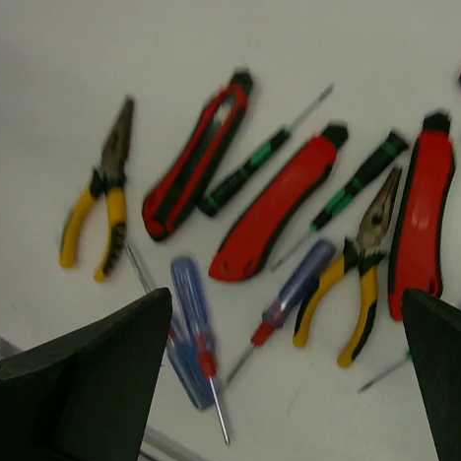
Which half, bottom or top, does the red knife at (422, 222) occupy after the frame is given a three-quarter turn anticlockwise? bottom
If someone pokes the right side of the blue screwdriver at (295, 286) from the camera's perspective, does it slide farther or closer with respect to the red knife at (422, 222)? farther
